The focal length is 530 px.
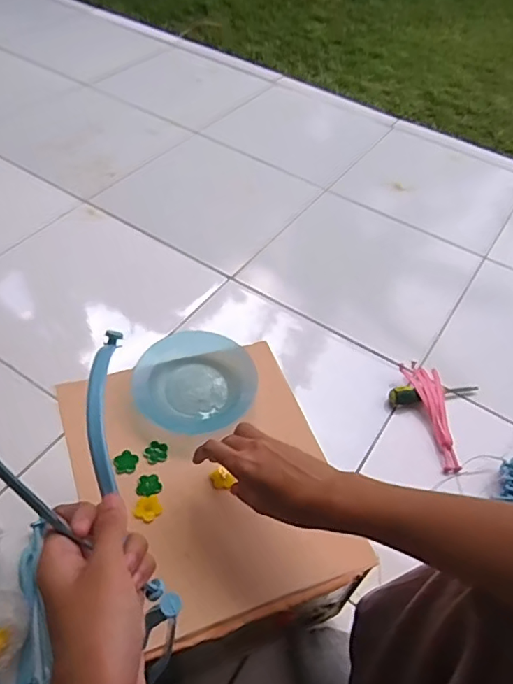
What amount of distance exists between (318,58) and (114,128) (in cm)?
121.7

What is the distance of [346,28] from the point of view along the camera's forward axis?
7.574 ft

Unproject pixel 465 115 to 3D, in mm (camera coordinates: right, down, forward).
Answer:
(756, -816, 1916)

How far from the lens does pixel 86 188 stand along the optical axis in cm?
121.6

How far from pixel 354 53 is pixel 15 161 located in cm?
157.1

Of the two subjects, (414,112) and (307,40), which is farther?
(307,40)

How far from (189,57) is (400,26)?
1234mm

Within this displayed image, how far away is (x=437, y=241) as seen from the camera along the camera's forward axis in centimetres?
127.7

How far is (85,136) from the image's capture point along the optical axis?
125.1 centimetres

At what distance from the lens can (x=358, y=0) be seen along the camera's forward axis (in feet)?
8.14

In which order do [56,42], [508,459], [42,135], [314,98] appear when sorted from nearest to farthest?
[508,459], [42,135], [314,98], [56,42]

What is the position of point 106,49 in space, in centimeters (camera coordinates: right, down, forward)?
(-47.0, -91.7, 166.4)

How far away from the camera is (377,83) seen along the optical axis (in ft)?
6.74

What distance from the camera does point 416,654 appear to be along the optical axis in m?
0.39

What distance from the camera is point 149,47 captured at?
1642 mm

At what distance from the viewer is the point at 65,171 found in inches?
47.59

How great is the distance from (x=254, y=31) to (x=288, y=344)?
181.6 centimetres

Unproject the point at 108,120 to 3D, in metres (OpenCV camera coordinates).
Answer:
(-0.359, -0.538, 1.291)

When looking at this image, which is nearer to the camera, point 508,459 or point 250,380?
point 250,380

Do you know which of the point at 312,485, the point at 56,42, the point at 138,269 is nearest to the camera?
the point at 312,485

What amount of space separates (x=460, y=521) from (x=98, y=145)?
3.851ft

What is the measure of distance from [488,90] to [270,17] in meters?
0.98

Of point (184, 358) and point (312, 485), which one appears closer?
point (312, 485)
